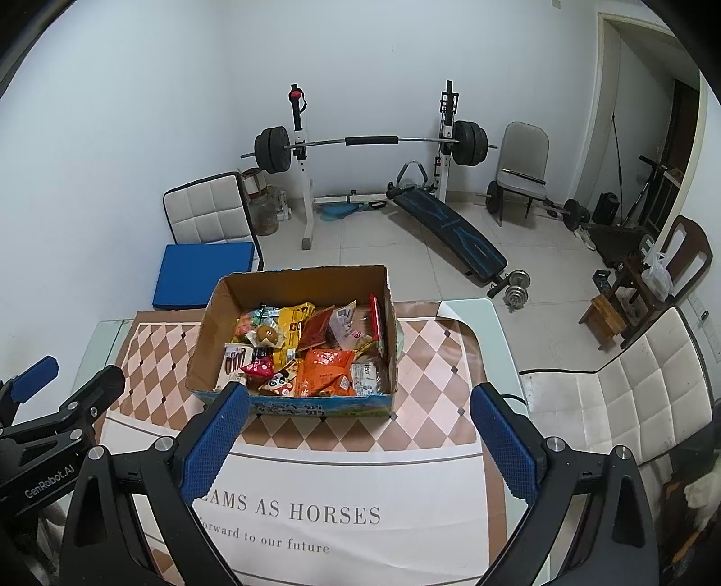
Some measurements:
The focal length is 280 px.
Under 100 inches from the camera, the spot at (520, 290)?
yes
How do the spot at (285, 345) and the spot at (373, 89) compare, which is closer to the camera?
The spot at (285, 345) is closer to the camera.
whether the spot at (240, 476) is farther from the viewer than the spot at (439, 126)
no
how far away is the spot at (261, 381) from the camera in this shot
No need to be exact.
The spot at (261, 381) sits about 18 inches away.
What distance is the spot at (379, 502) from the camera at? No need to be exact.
Around 14 inches.
